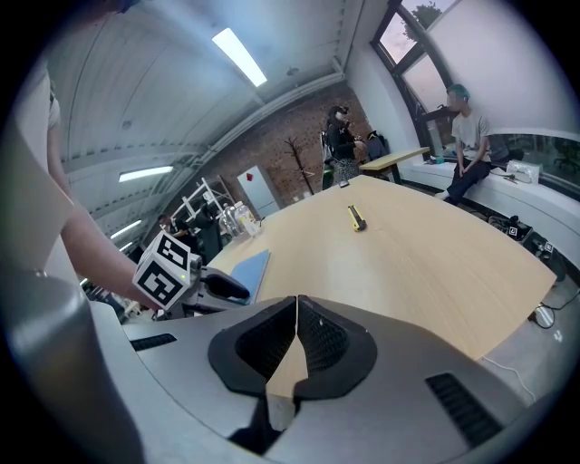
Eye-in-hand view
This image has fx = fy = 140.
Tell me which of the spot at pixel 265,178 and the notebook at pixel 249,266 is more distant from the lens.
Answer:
spot at pixel 265,178
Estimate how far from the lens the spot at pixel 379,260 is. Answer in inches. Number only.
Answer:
7.9
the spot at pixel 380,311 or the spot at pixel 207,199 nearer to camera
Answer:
spot at pixel 380,311
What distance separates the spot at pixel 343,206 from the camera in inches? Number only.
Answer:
19.3
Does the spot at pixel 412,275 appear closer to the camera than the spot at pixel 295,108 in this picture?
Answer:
Yes
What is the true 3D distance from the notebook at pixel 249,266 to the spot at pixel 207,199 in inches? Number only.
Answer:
139.7
